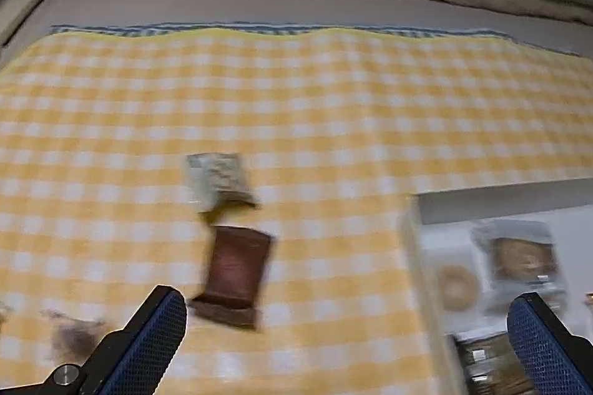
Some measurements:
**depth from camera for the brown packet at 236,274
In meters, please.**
0.327 meters.

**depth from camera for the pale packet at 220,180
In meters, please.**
0.368 meters.

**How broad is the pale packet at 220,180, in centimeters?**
6.0 centimeters.

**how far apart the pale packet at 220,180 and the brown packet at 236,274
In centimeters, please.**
9.3 centimeters.

